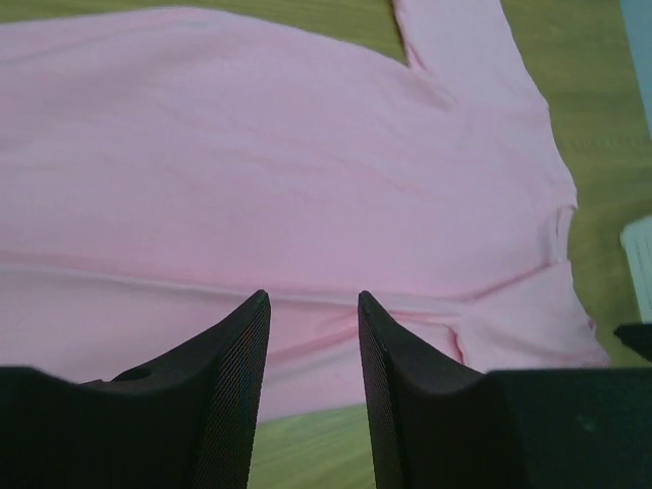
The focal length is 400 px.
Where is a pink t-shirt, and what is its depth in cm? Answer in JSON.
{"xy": [198, 158], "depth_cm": 30.2}
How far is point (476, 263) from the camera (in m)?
0.414
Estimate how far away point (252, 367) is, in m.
0.111
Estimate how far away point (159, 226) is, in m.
0.282
